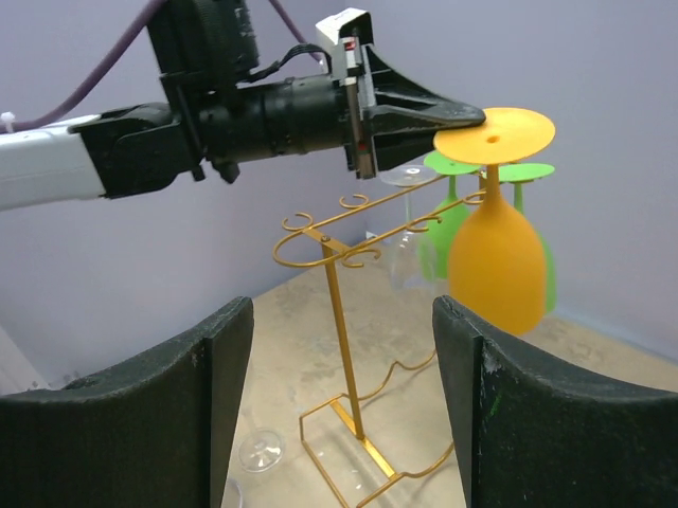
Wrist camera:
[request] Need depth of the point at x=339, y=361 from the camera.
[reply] around 28.4 in
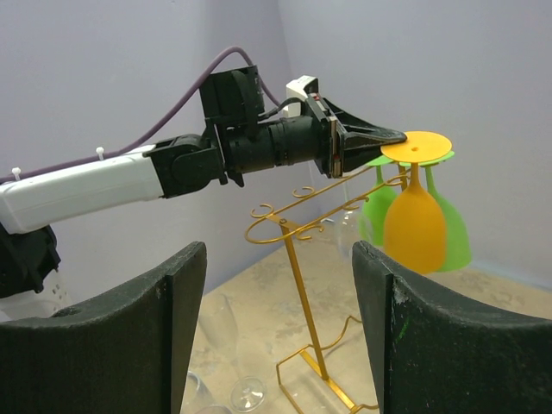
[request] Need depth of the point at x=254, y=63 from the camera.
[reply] around 36.2 in
